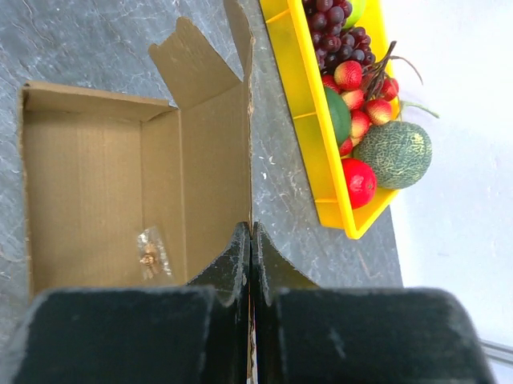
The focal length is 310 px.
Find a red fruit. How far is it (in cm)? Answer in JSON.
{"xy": [361, 176], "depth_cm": 43.8}
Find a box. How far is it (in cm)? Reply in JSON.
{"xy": [284, 15], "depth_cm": 37.1}
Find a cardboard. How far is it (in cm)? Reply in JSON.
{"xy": [118, 164], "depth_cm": 25.9}
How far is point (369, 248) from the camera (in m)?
0.60
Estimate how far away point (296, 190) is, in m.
0.44
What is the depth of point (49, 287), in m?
0.23
